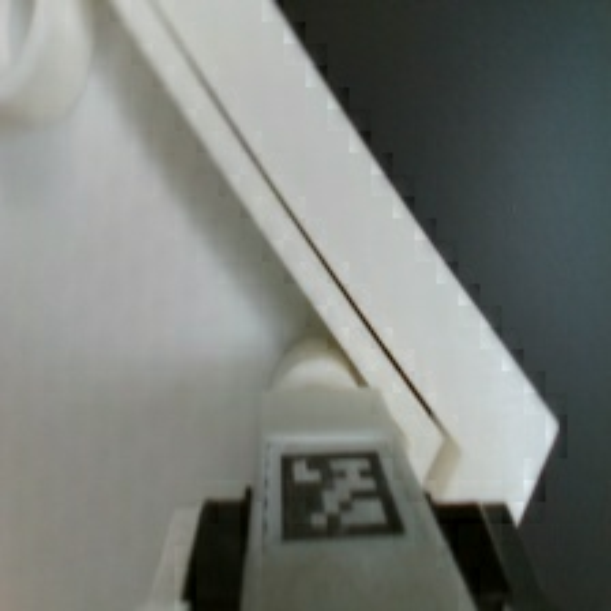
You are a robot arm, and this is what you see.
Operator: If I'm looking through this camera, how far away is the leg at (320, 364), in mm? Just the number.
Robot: 131
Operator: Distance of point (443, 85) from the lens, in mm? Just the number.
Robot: 143
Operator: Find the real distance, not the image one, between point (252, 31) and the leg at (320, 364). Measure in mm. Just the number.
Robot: 57
